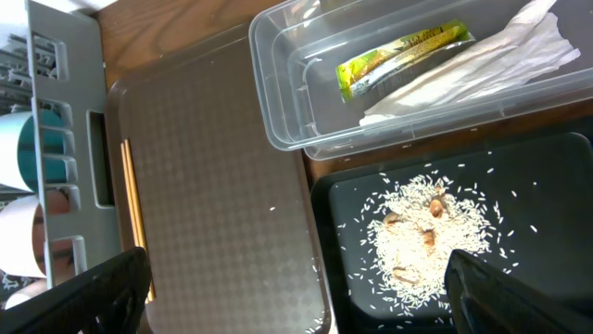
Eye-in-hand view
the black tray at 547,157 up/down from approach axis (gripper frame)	Down 0.037 m.
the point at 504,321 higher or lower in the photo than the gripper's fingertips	Lower.
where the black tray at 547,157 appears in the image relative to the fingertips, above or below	Above.
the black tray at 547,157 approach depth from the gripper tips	0.185 m.
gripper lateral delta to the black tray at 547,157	Right 0.234 m.
